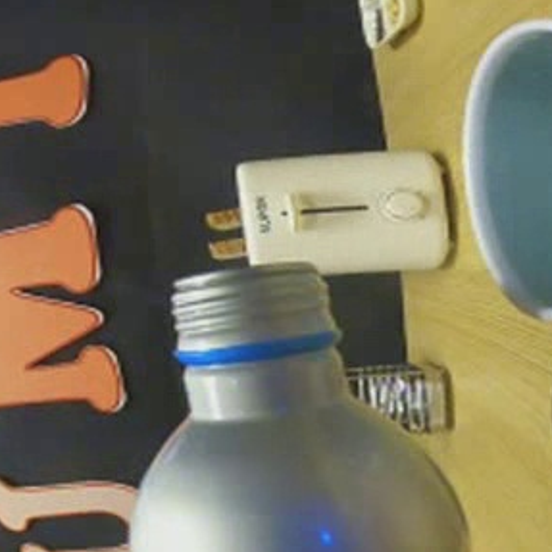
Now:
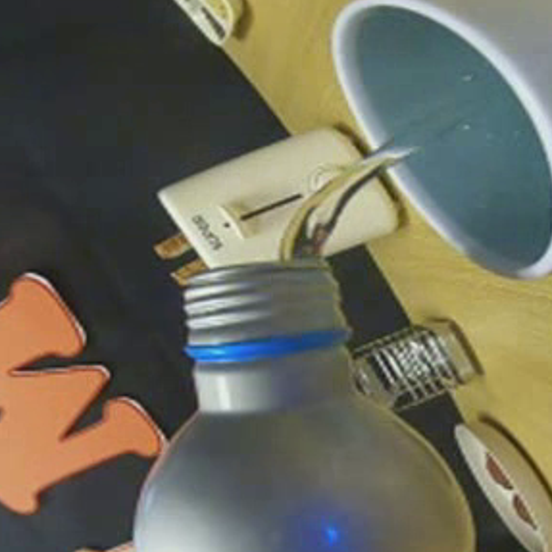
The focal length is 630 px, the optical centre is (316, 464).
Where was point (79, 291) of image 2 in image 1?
[116, 235]
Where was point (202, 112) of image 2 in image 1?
[318, 104]
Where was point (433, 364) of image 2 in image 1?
[410, 406]
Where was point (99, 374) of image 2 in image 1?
[93, 317]
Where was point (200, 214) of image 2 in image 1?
[265, 196]
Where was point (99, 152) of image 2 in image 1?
[204, 114]
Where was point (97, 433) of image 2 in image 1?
[63, 372]
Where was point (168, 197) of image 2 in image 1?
[244, 171]
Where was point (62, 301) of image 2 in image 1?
[95, 239]
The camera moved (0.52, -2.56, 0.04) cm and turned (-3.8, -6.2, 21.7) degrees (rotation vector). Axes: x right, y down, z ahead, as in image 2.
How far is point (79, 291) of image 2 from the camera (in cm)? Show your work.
Match in image 1: (116, 235)
Lens distortion: too large to triangulate
Estimated depth: about 81.7 cm
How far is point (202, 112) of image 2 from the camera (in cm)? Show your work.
Match in image 1: (318, 104)
Lens distortion: too large to triangulate
Estimated depth: about 69.5 cm
